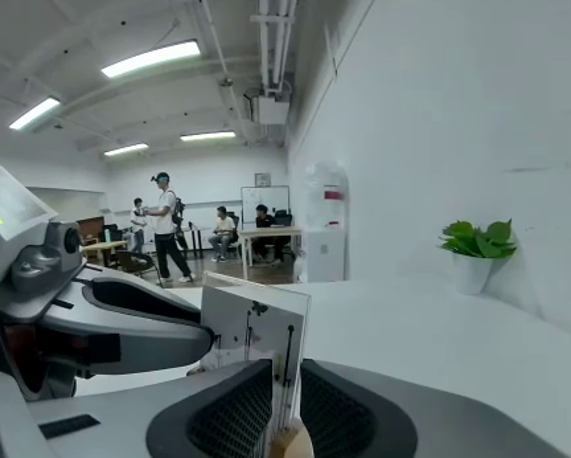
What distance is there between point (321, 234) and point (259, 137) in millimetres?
3812

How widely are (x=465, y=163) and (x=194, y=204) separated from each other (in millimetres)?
4865

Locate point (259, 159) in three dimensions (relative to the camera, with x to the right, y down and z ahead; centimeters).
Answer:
(-58.4, -158.0, 451.5)

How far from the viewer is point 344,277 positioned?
4.318 feet

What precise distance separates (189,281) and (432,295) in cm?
309.7

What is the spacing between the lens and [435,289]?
419 millimetres

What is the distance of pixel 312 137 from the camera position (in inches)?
85.79

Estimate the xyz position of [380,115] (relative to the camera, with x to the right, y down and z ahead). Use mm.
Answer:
(434, -546, 851)

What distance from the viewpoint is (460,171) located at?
0.449 metres

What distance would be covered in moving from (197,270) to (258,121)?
275.7 cm

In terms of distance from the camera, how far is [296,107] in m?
2.935

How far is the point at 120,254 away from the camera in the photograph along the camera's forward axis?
2253 millimetres

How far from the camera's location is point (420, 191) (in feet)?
2.038

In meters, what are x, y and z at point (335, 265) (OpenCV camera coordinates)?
(0.333, 0.240, 1.304)

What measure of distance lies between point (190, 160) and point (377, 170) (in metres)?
4.628

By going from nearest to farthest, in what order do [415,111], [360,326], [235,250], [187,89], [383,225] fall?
[360,326] → [415,111] → [383,225] → [187,89] → [235,250]

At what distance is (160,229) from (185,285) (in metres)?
0.857

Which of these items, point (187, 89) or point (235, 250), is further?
point (235, 250)

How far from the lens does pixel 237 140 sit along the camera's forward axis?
14.669 feet

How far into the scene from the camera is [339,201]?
1338mm

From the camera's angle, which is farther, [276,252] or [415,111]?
[276,252]

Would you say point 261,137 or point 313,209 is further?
point 261,137

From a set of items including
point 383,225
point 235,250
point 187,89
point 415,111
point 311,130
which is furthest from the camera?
point 235,250
